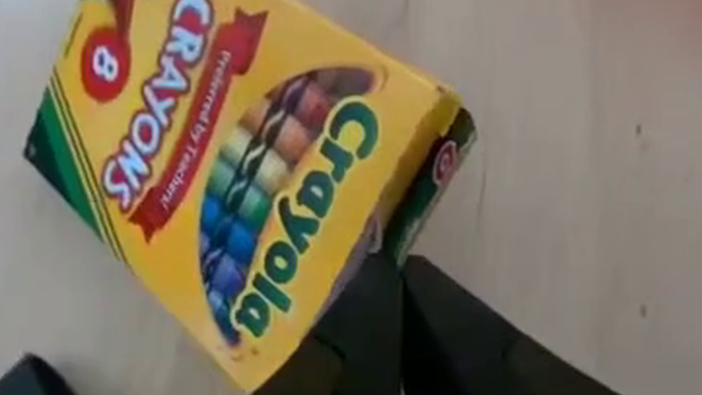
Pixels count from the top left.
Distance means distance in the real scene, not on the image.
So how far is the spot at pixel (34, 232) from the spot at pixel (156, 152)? Roughly 56 mm.
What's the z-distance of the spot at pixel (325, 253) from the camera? Somewhere near 113 mm.
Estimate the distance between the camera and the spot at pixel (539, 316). Estimated at 145 mm.
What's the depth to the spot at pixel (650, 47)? Estimated at 171 mm.
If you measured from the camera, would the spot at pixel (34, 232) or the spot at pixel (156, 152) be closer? The nearer one is the spot at pixel (156, 152).
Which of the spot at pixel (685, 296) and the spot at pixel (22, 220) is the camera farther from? The spot at pixel (22, 220).
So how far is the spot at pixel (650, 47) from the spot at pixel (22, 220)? Around 175 mm.
